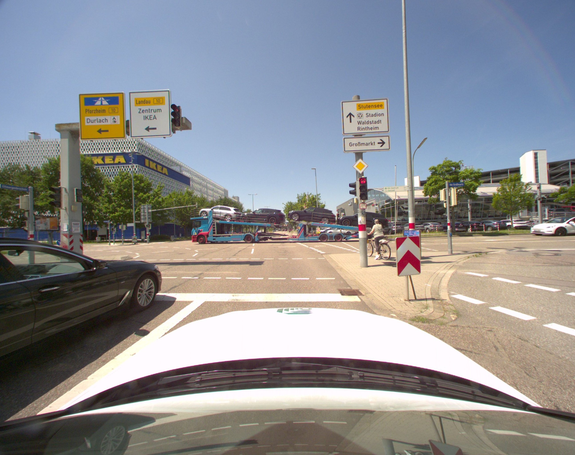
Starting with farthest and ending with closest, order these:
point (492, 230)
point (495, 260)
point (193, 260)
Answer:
point (492, 230)
point (193, 260)
point (495, 260)

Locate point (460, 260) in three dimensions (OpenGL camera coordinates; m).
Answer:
(6.78, -1.36, -8.63)

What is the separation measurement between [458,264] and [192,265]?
1016 centimetres

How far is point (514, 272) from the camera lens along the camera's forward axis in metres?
6.46

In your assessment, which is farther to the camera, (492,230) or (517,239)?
(492,230)

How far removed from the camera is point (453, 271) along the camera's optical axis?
6.73 m

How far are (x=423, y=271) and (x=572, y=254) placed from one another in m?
7.69

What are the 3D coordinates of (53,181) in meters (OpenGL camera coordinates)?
(-51.10, 9.42, -46.25)

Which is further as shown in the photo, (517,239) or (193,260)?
(517,239)

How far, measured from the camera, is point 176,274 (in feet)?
23.6

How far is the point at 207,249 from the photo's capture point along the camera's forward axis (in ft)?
54.0

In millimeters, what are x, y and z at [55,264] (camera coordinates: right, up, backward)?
(-3701, -588, -3376)

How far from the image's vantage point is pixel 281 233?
77.3ft

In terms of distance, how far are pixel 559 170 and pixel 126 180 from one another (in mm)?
139804

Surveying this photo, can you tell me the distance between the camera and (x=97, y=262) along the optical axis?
313 centimetres

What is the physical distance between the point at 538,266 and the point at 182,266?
1259 centimetres

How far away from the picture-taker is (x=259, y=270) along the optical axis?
7.56 meters

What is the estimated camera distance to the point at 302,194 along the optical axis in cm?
6822

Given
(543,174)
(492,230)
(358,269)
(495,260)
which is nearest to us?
(358,269)

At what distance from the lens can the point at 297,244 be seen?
59.9 ft

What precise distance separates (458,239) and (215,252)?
19.2 m

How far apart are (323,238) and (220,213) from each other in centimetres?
1114

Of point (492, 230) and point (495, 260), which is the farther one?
point (492, 230)
